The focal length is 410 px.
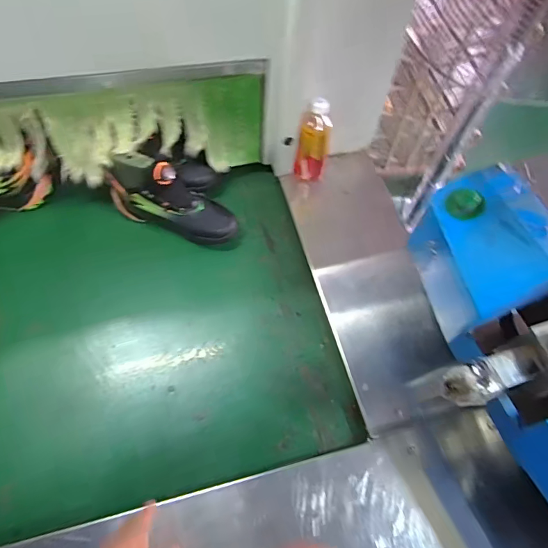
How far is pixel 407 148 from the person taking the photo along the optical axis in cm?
159.2

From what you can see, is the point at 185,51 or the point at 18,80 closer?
the point at 18,80

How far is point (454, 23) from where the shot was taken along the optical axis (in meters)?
1.327

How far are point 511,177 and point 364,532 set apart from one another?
1.876 feet

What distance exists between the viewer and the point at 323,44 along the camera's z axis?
71.1cm

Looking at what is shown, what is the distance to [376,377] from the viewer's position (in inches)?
28.26

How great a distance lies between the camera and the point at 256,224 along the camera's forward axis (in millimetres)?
889

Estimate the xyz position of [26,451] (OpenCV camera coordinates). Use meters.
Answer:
(-0.394, 0.283, 0.660)

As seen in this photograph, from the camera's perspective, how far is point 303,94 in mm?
795

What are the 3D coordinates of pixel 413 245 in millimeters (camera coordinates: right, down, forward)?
(233, -48, 693)

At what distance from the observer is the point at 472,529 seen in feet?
2.456

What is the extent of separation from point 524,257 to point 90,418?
71.5 centimetres

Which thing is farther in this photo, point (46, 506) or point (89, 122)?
point (89, 122)

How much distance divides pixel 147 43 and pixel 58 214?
1.212 ft

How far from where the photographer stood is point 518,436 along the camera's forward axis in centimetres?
54.4

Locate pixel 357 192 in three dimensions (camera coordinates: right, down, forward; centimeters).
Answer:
(18.8, -18.5, 94.0)

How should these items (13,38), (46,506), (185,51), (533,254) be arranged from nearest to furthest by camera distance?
(533,254)
(46,506)
(13,38)
(185,51)

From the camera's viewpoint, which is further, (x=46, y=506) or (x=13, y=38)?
(x=13, y=38)

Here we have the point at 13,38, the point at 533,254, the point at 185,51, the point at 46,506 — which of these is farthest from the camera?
the point at 185,51

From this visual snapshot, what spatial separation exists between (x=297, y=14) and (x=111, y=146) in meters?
0.398

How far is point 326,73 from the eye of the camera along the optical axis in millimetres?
762

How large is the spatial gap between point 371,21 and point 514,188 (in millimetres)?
373

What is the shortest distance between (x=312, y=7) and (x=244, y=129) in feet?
0.880
